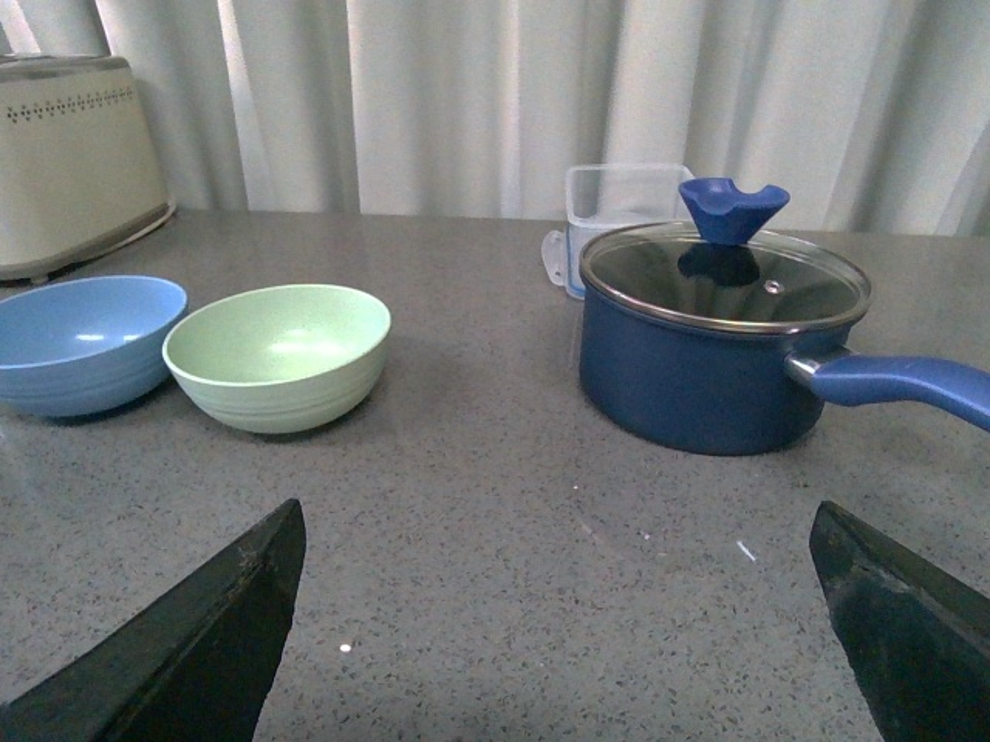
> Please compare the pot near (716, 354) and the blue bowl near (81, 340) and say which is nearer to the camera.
pot
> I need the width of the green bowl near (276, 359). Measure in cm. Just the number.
12.7
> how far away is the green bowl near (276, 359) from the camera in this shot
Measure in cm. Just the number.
44.1
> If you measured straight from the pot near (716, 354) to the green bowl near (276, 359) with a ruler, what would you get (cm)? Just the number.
29.7
